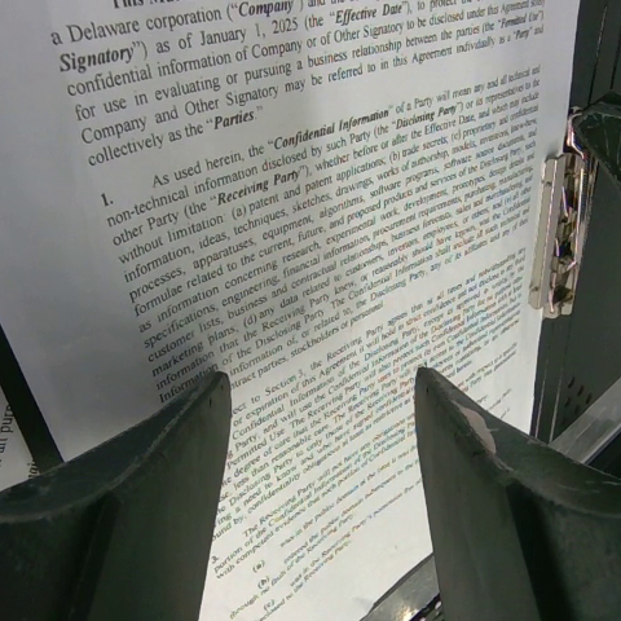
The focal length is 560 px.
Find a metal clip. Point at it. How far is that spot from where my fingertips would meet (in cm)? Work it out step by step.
Where the fingertips would meet: pixel (318, 382), depth ≈ 14.9 cm
Metal clip: pixel (569, 168), depth ≈ 23.0 cm
Forward = object depth - fingertip depth = 23.0 - 14.9 = 8.1 cm
Right of the fingertips ≈ 10.3 cm
Down from the fingertips ≈ -7.8 cm
Distance = √(forward² + right² + down²) = √(8.1² + 10.3² + (-7.8)²) = 15.2 cm
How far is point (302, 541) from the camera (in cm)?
20.3
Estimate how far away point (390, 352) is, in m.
0.199
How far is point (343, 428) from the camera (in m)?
0.197
